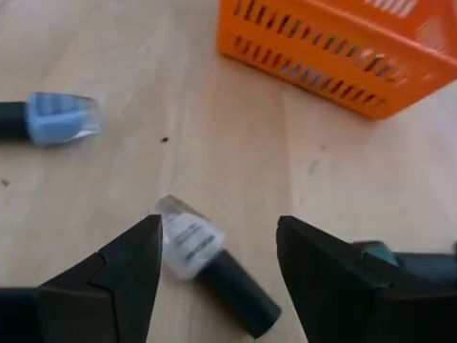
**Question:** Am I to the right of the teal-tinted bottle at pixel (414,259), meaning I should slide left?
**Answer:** no

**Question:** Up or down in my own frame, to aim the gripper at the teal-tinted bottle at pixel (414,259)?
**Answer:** Move the gripper down.

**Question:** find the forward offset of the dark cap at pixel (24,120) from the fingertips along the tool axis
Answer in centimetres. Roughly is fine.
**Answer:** About 4cm along the axis.

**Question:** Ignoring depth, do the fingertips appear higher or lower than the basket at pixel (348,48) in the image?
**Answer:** The fingertips are lower in the image.

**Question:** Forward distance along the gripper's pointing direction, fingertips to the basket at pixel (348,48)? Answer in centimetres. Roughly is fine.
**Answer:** Roughly 9cm ahead of the tips.

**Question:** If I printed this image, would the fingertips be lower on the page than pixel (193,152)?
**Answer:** Yes.

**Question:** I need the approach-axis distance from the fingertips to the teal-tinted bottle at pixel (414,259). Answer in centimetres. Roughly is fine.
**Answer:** About 2cm along the axis.

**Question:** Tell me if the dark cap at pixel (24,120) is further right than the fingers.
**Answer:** no

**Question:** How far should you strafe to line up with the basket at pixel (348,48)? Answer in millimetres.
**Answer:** Something like 80mm right.

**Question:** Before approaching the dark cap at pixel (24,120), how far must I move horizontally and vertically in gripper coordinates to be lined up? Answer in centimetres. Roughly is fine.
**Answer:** The gripper should go 8cm left and 3cm up.

